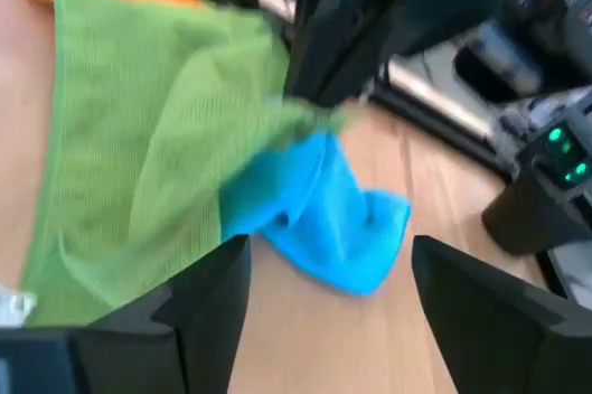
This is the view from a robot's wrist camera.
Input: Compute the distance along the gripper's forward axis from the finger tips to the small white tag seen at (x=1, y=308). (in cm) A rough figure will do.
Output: Around 6 centimetres to go.
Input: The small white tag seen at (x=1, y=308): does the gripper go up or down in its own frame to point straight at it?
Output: Go down.
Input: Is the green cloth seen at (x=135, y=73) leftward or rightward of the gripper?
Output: left
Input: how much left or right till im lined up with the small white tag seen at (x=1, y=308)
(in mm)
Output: It's 170 millimetres to the left.
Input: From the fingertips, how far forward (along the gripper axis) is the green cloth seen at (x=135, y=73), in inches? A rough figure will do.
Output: Approx. 9 inches.
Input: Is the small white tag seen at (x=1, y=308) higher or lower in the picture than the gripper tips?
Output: The small white tag seen at (x=1, y=308) is lower in the picture.
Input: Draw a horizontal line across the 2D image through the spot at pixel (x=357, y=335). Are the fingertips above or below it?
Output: In the 2D image, the fingertips are above the spot at pixel (x=357, y=335).
